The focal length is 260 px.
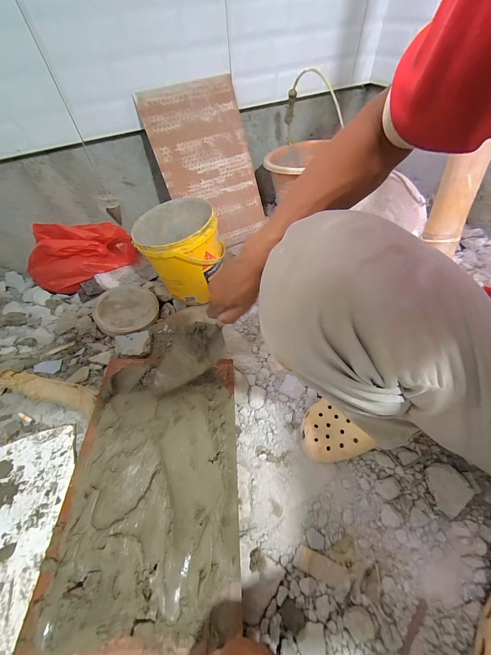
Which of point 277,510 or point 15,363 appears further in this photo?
point 15,363

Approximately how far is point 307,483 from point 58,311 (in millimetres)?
725

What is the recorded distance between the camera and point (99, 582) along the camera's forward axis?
1.002ft

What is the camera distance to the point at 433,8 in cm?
71.6

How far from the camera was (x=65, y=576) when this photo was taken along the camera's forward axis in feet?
0.991

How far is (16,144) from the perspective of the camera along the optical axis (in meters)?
0.613

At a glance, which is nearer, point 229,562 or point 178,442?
point 229,562

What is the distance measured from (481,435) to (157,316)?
0.628m

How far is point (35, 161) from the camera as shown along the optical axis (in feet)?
2.093

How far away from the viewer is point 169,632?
0.979 ft

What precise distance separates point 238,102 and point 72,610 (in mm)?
1056

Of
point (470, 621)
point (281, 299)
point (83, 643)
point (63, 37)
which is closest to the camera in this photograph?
point (281, 299)

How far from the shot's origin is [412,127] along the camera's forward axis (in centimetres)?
22.2

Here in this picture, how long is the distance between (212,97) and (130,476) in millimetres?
872

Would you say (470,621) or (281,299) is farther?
(470,621)

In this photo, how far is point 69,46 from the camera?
563 millimetres

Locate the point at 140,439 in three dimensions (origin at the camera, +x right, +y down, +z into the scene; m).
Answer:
(-0.173, 0.185, 0.424)

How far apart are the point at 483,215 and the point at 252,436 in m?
0.871

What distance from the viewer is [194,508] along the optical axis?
37.4 cm

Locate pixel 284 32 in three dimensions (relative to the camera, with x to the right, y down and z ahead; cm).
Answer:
(10.1, -75.8, 66.0)

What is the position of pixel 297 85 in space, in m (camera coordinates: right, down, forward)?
(0.139, -0.648, 0.689)

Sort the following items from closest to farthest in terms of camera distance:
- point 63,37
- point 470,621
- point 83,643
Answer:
point 83,643
point 470,621
point 63,37

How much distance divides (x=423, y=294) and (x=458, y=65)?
0.164 metres
